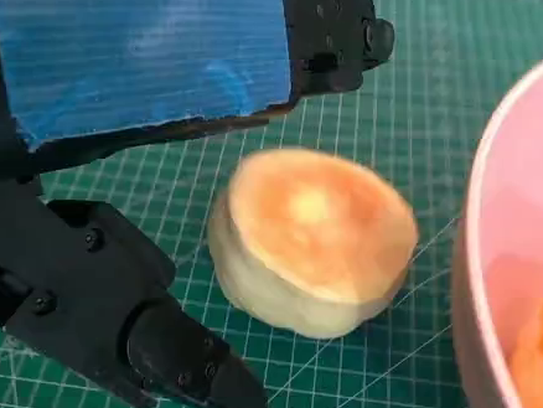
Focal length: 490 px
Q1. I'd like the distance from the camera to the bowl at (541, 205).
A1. 7.3 inches

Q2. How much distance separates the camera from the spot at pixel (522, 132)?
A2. 6.0 inches

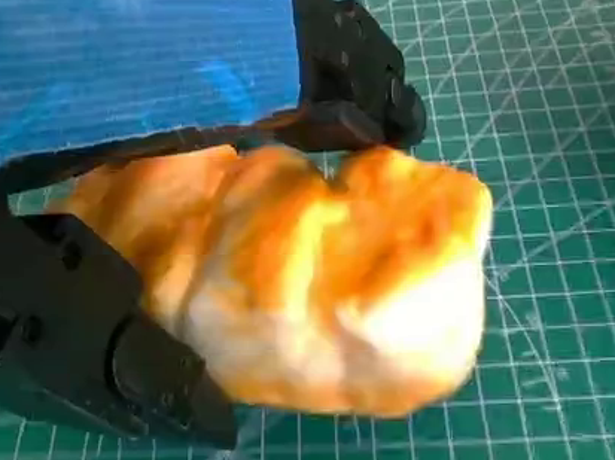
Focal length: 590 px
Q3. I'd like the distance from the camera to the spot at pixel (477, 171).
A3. 7.4 inches

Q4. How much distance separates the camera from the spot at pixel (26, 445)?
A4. 6.2 inches

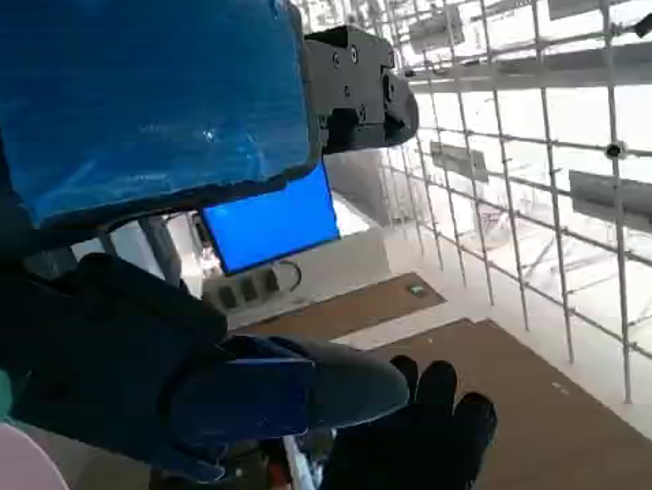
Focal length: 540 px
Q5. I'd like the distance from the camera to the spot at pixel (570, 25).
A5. 122.5 inches

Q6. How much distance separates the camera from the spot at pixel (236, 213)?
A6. 56.3 inches

